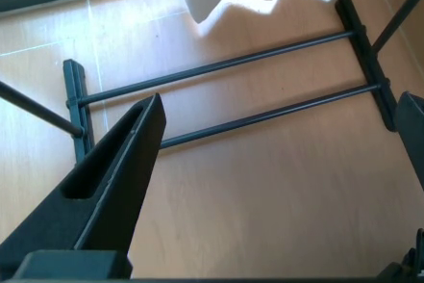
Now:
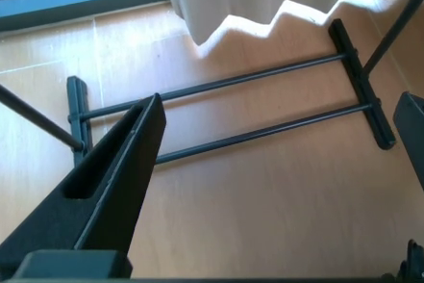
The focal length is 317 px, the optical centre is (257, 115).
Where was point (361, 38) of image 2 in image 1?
[371, 15]
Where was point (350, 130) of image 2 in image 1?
[357, 112]
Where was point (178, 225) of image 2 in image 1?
[182, 211]
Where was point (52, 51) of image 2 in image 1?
[46, 33]
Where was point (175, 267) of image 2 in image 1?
[180, 252]
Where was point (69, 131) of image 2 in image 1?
[68, 117]
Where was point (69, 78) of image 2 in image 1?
[65, 61]
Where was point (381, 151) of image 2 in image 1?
[389, 133]
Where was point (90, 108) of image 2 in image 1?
[89, 92]
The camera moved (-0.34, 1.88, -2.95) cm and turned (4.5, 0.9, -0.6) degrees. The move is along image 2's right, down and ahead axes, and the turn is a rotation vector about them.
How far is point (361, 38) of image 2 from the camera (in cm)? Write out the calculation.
Match in image 1: (371, 15)
Lens distortion: small
Without the rotation = (371, 15) rotated by (-4.5, -0.9, 0.6) degrees = (364, 43)
Shift in y = 43 - 38 = 5 px, too small to triangulate
Depth ~ 98.4 cm
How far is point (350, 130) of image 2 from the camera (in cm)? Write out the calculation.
Match in image 1: (357, 112)
Lens distortion: small
Without the rotation = (357, 112) rotated by (-4.5, -0.9, 0.6) degrees = (352, 138)
Shift in y = 138 - 130 = 8 px, too small to triangulate
Depth ~ 86.7 cm
